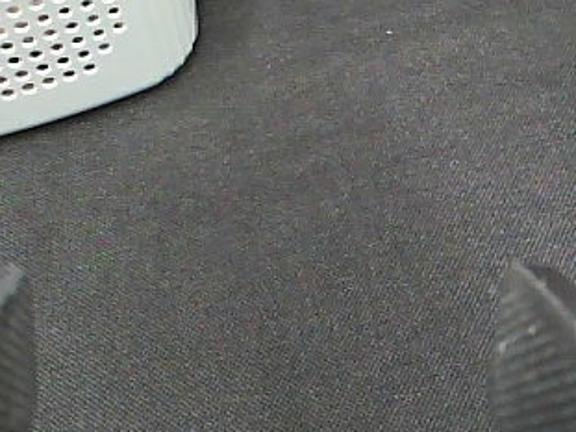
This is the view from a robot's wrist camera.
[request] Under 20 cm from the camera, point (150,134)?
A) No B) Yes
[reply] A
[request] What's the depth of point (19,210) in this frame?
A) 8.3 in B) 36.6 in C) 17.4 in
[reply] C
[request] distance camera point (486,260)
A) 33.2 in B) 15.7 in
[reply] B
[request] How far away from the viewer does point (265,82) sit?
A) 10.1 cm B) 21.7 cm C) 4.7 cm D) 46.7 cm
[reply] D
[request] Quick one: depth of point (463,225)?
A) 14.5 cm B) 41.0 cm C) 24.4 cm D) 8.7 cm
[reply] B
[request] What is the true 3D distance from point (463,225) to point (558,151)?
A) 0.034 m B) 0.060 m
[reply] B
